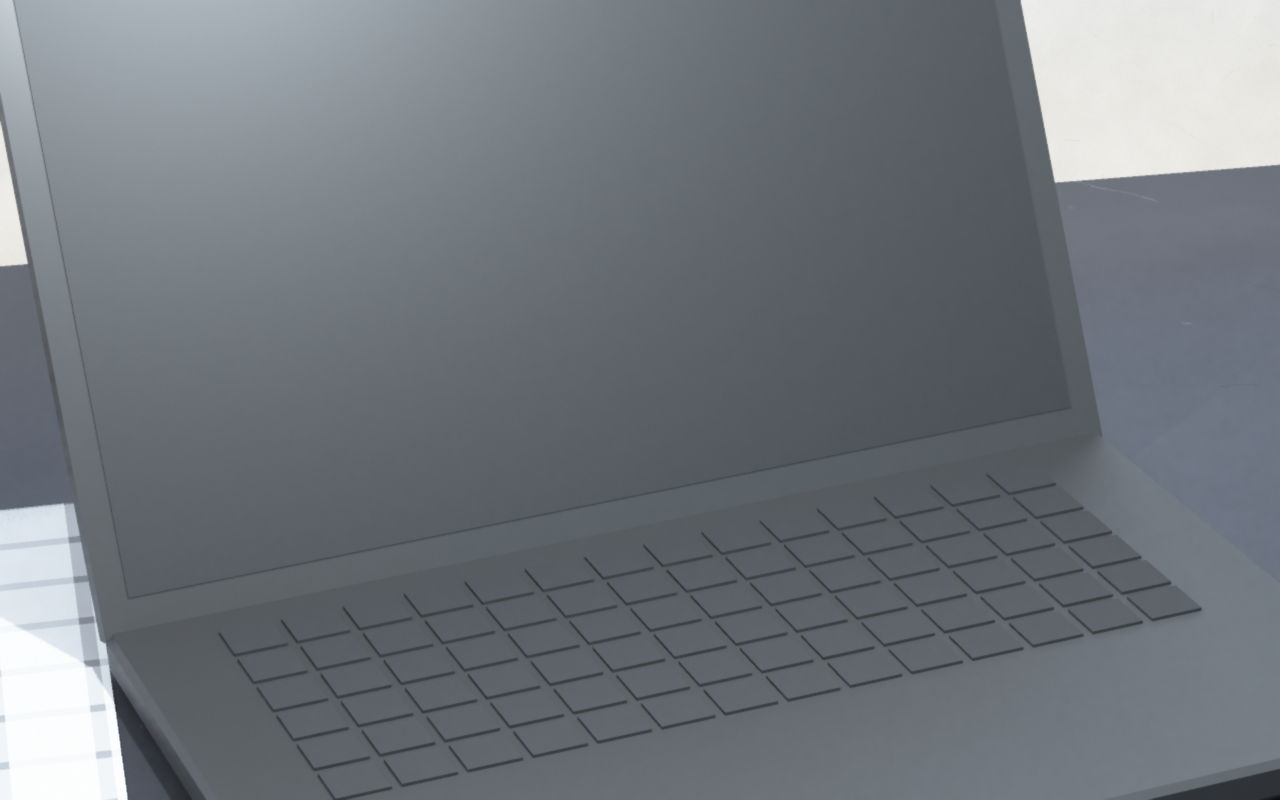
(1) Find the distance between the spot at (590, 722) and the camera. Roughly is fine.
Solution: Around 4 ft.
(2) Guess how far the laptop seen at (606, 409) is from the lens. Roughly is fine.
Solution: Around 4 ft.
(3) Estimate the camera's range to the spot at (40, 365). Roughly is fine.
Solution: Around 5 ft.
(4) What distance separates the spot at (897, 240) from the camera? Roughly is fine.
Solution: Around 5 ft.
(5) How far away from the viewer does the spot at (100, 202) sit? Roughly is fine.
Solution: Around 4 ft.
